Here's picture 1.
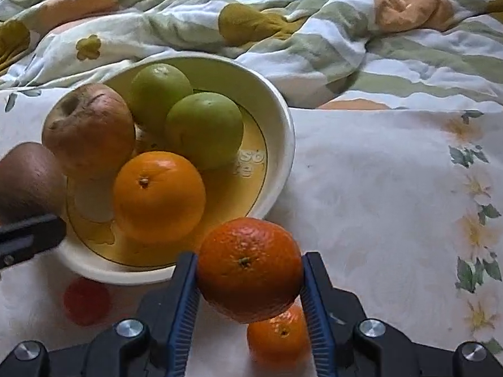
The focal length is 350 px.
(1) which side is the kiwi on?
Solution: left
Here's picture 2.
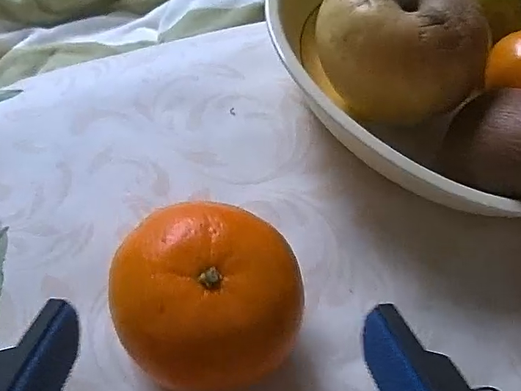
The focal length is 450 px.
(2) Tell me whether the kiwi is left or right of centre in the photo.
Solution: right
